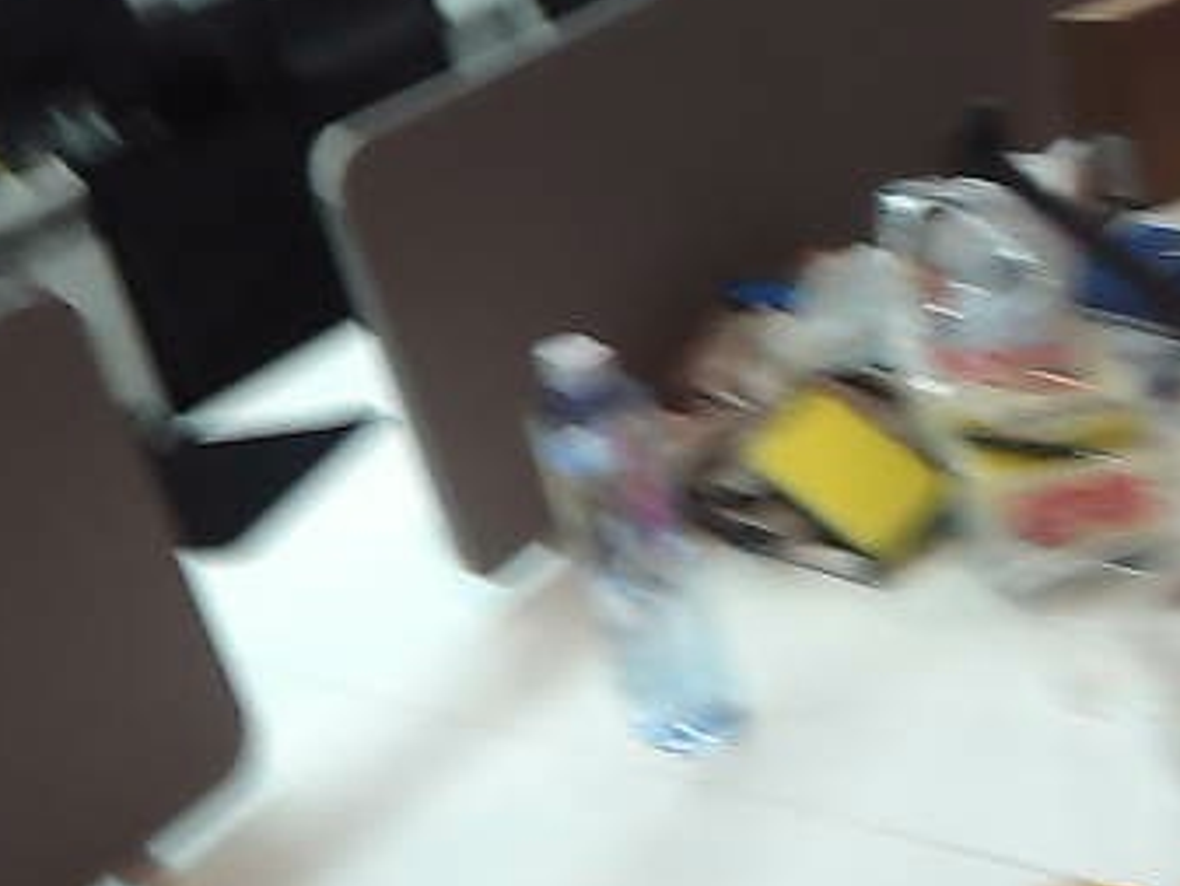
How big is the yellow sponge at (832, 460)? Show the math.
Real span: about 11.6 cm
Edge pixels: (776, 417), (923, 530)
Span in pixels = sqrt((923 - 776)^2 + (530 - 417)^2) = 185 px
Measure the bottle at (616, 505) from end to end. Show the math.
Real span: about 24.3 cm
Edge pixels: (567, 336), (687, 750)
Span in pixels = sqrt((687 - 567)^2 + (750 - 336)^2) = 431 px
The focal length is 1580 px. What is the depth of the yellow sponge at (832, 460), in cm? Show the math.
Distance from the camera = focal length * real span / span in pixels = 1580 * 11.6 / 185 = 99.1 cm
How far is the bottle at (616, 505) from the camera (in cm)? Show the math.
Distance from the camera = focal length * real span / span in pixels = 1580 * 24.3 / 431 = 89.1 cm
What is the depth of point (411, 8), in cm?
296.2
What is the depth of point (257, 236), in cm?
272.3
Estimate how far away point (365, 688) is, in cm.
108.0
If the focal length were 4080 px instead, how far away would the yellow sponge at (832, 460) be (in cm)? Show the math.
Distance from the camera = focal length * real span / span in pixels = 4080 * 11.6 / 185 = 255.8 cm
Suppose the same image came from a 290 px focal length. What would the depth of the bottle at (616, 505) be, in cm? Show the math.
Distance from the camera = focal length * real span / span in pixels = 290 * 24.3 / 431 = 16.4 cm
